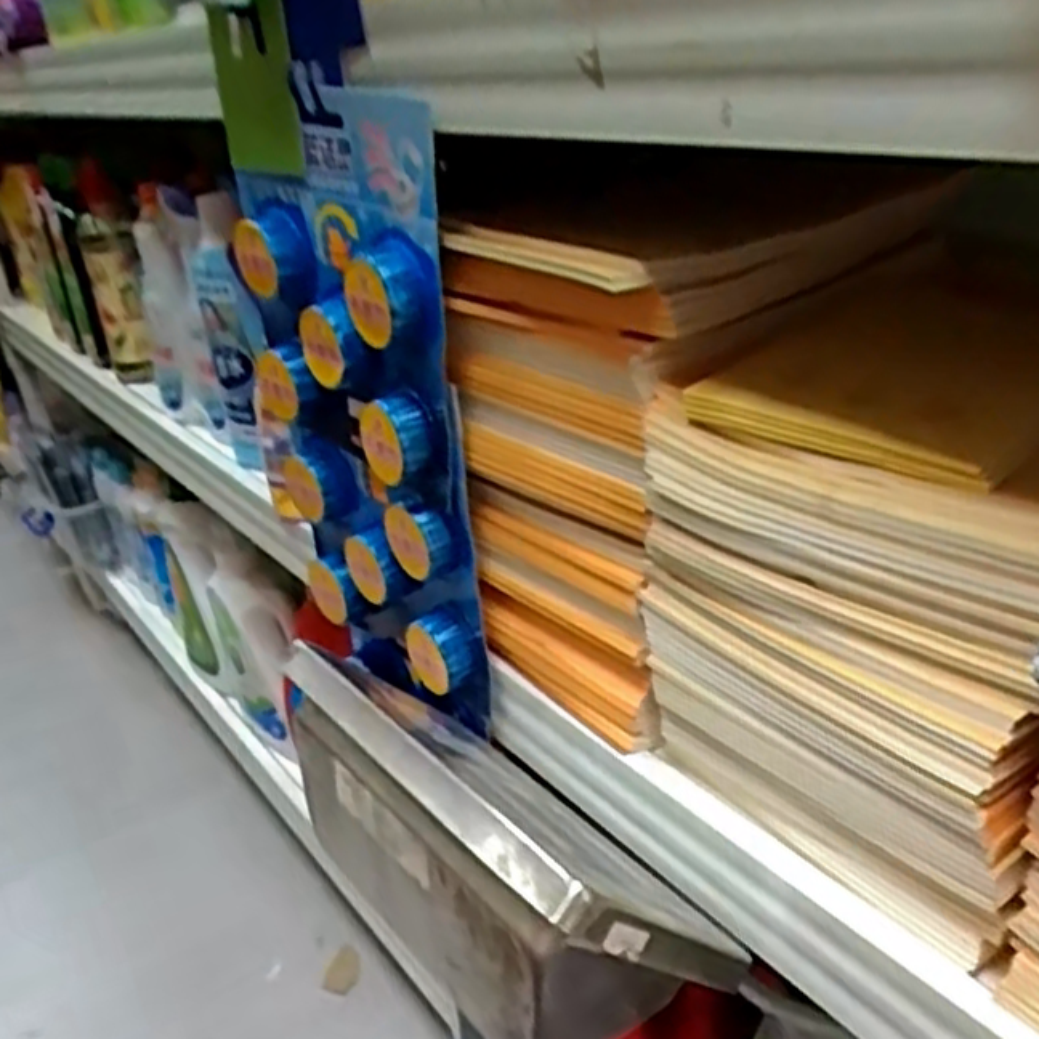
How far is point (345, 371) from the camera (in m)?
0.611
